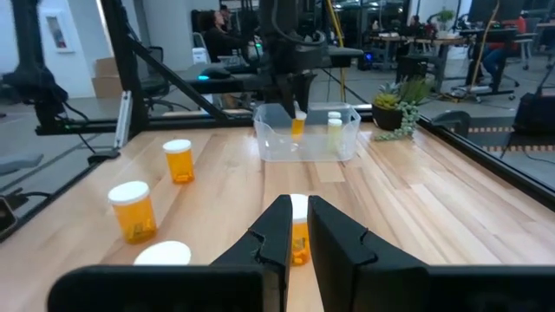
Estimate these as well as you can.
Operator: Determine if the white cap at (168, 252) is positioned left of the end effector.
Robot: Yes.
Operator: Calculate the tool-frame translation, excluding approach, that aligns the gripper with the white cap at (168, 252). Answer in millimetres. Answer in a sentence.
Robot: In the end effector's frame, pointing the fingers straight at the white cap at (168, 252) calls for a shift of 98 mm to the left and 97 mm down.
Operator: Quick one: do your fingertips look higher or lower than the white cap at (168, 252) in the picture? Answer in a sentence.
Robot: The fingertips are higher in the picture.
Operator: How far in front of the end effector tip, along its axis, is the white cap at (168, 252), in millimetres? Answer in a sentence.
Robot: The forward distance from the fingertips along the gripper's pointing direction to the white cap at (168, 252) is 92 mm.
